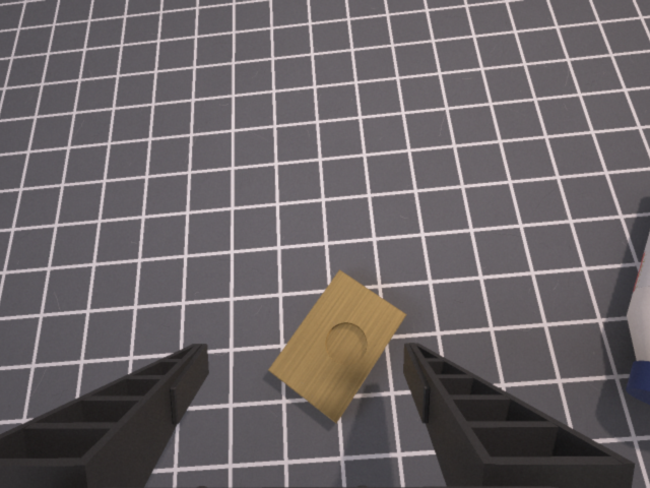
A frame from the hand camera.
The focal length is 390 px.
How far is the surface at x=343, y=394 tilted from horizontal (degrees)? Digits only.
0

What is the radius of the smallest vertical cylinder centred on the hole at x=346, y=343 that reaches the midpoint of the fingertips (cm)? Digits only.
2

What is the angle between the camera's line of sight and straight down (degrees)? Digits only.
19

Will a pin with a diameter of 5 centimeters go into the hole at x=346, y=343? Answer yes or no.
no

